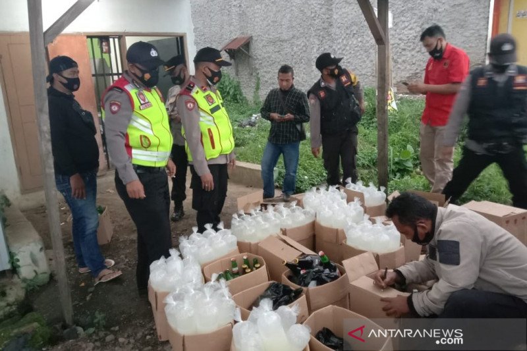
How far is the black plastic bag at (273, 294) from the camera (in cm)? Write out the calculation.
Endpoints: (249, 309), (302, 289)
Real size ≈ 33.0 cm
Size in the image = √((302 - 249)² + (309 - 289)²) = 57 px
Focal length ≈ 400 px
Distance from the camera = focal length × real size / size in the image = 400 × 33.0 / 57 = 231.6 cm
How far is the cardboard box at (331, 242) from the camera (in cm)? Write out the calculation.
Endpoints: (316, 220), (340, 264)
Real size ≈ 40.4 cm
Size in the image = √((340 - 316)² + (264 - 220)²) = 50 px
Distance from the camera = focal length × real size / size in the image = 400 × 40.4 / 50 = 323.2 cm
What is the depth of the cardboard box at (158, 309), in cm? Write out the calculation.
Endpoints: (149, 283), (167, 340)
Real size ≈ 36.8 cm
Size in the image = √((167 - 149)² + (340 - 283)²) = 60 px
Distance from the camera = focal length × real size / size in the image = 400 × 36.8 / 60 = 245.3 cm
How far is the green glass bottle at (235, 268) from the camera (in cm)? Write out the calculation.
Endpoints: (232, 258), (236, 277)
Real size ≈ 13.3 cm
Size in the image = √((236 - 232)² + (277 - 258)²) = 19 px
Distance from the camera = focal length × real size / size in the image = 400 × 13.3 / 19 = 280.0 cm
